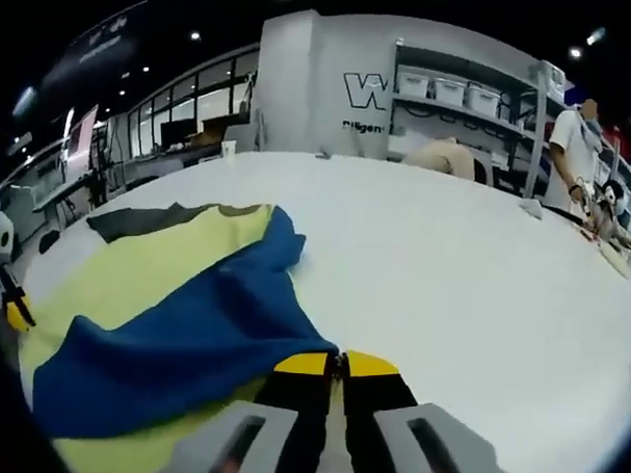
Identify the one closer to the camera: the surface at (189, 264) or the surface at (311, 159). -> It's the surface at (189, 264).
I'd like to know which is nearer the camera: the surface at (348, 97) or the surface at (266, 239). -> The closer one is the surface at (266, 239).
How much larger is the depth of the surface at (233, 269) than that of the surface at (339, 404)? -> Estimated 6.8 centimetres.
